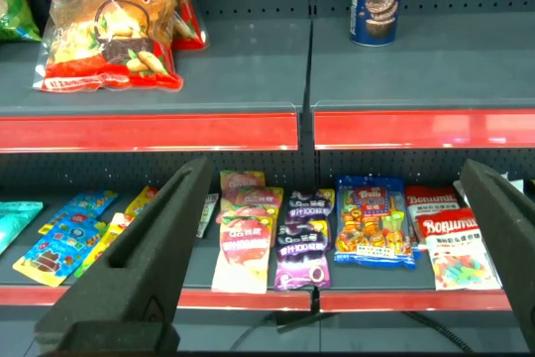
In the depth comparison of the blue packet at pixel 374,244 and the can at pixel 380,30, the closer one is the can.
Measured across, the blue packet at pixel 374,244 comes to 0.147 m.
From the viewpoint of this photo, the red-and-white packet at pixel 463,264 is 0.637 m away.
